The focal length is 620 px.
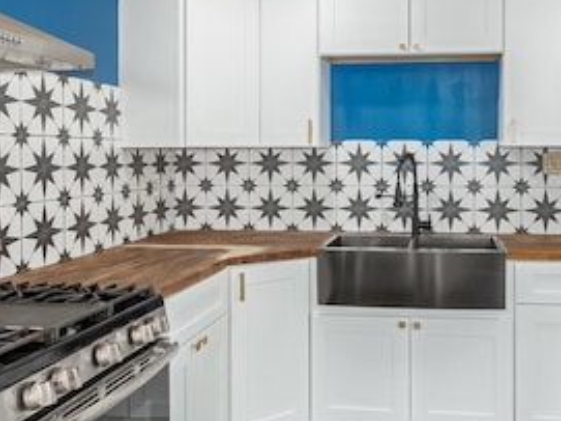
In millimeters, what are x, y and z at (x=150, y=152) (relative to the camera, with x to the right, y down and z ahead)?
(-662, -315, 3340)

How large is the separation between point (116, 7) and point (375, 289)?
1772 millimetres

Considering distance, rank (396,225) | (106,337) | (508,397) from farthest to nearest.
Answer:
(396,225)
(508,397)
(106,337)

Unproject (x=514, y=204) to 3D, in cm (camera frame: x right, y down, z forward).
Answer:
(122, -3, 308)

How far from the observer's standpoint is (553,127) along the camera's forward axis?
2.75 metres

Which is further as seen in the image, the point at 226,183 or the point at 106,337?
the point at 226,183

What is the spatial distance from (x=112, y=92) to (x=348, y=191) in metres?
1.27

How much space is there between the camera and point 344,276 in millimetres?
2738

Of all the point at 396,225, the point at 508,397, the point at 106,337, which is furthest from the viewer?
the point at 396,225

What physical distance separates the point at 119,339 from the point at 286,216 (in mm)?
1760

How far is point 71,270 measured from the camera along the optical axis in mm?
2439

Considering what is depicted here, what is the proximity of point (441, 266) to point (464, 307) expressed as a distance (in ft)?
0.66

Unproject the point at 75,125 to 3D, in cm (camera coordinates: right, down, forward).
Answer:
(-83, -36, 269)

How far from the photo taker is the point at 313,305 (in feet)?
9.28

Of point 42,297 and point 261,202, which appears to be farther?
point 261,202

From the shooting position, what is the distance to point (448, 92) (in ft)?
10.3

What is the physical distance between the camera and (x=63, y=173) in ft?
8.59

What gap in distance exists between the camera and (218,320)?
254cm

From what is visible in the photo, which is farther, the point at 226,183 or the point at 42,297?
the point at 226,183

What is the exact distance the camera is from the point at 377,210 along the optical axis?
3255mm

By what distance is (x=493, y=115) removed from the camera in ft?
10.1

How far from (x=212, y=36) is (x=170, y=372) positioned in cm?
160

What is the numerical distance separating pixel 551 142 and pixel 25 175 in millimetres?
2229
